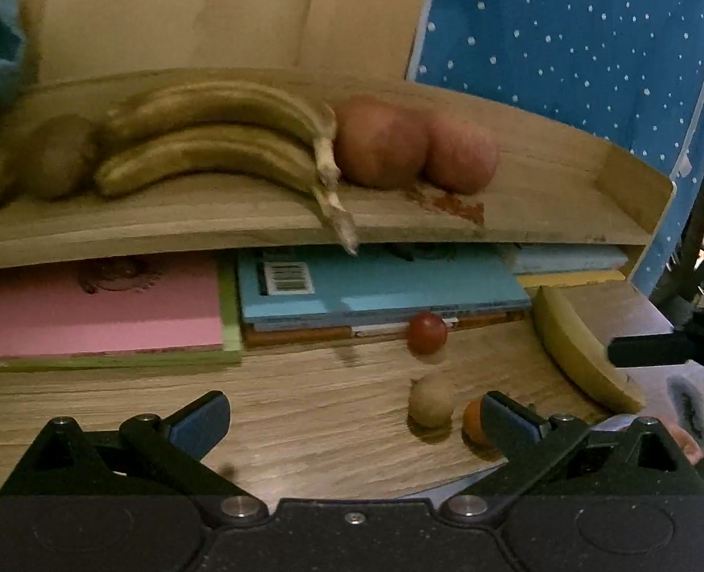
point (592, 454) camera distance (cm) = 8
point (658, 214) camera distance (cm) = 33
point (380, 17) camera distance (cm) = 25
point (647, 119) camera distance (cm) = 37
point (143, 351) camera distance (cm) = 18
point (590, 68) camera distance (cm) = 33
